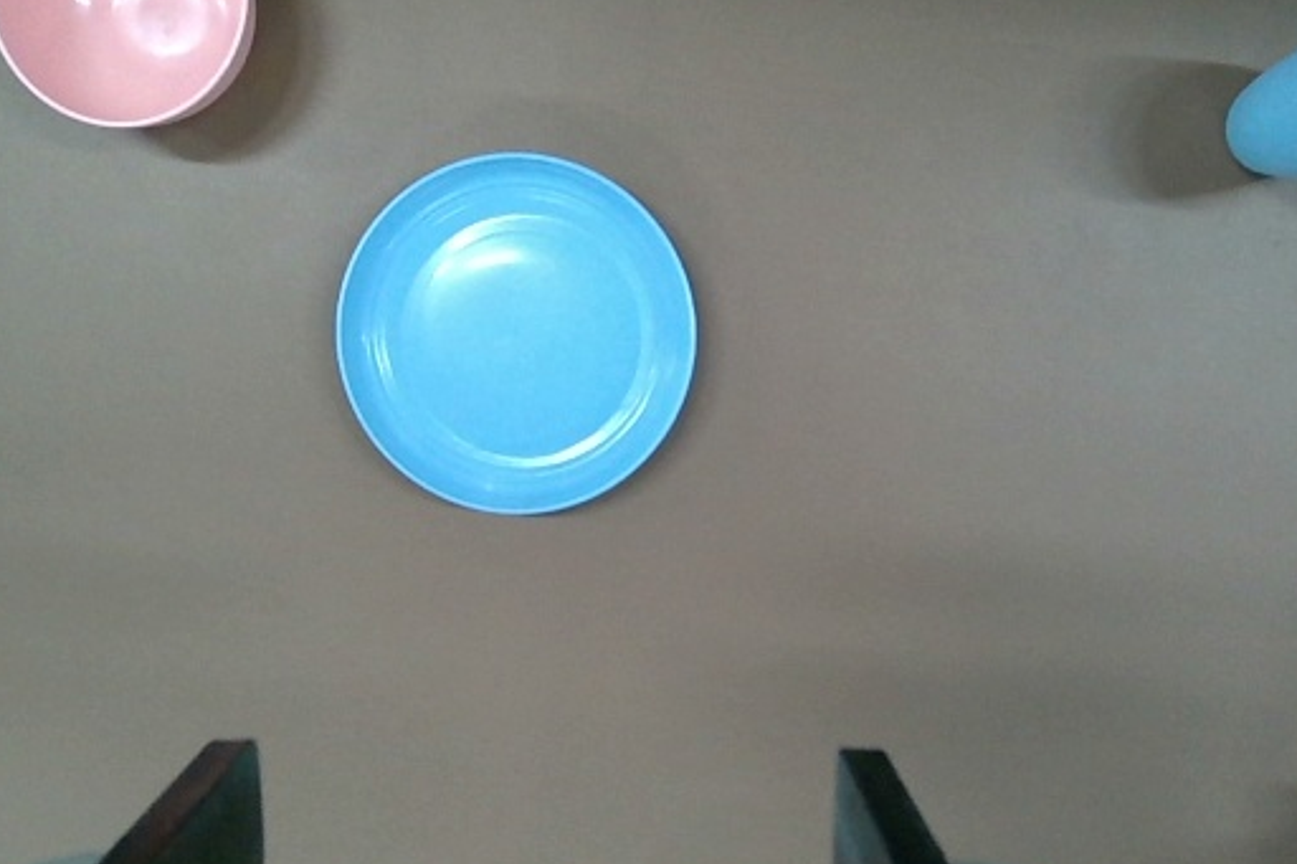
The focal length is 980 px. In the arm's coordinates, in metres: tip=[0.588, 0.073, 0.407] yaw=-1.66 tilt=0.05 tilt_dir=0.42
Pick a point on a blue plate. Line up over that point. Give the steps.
Blue plate: at (518, 307)
Going straight down, the gripper lands at: (613, 469)
Error right in the image ≈ -0.053 m
Error up in the image ≈ 0.092 m
Image right, in the arm's axes = (cos(yaw), sin(yaw)) = (cos(-1.66), sin(-1.66)) = (-0.089, -0.996)
Image up, in the arm's axes = (-sin(yaw), cos(yaw)) = (0.996, -0.089)
Move = error right * image right + error up * image up = -0.053 * (-0.089, -0.996) + 0.092 * (0.996, -0.089) = (0.096, 0.045) m
New position = tip + move = (0.588, 0.073) + (0.096, 0.045) = (0.684, 0.118) m
Distance to move = sqrt(0.096^2 + 0.045^2) = 0.106 m
Lined up before moving (within 0.02 m)? 0.106 >= 0.02, so no
